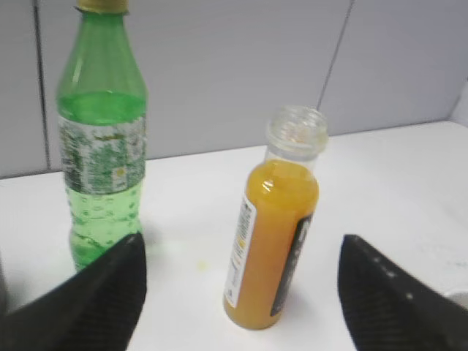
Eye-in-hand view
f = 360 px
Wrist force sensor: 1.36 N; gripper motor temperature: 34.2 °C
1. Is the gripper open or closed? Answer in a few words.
Open, with its fingers apart.
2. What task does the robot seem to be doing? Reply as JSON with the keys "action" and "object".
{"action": "reaching to grasp", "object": "bottle of orange liquid"}
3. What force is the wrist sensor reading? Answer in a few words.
1.36 N
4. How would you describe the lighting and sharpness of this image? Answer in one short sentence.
The scene is brightly lit, but the image is somewhat soft and the dark shapes at the bottom edge are blurred.
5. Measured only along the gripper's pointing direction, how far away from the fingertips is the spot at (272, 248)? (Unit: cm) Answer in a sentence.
That'd be 11.3 cm.
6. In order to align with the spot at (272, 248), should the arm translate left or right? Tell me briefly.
Right!
